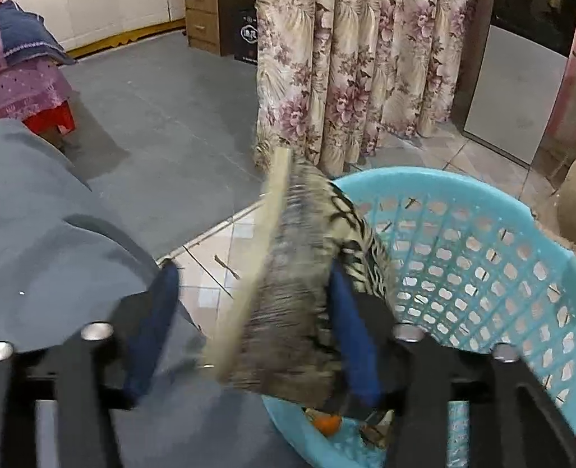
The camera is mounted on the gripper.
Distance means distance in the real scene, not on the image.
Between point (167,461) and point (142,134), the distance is 130.3 centimetres.
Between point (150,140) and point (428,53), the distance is 103.8 centimetres.
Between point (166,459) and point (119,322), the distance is 10.0 centimetres.
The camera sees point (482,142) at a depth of 127.4 centimetres.
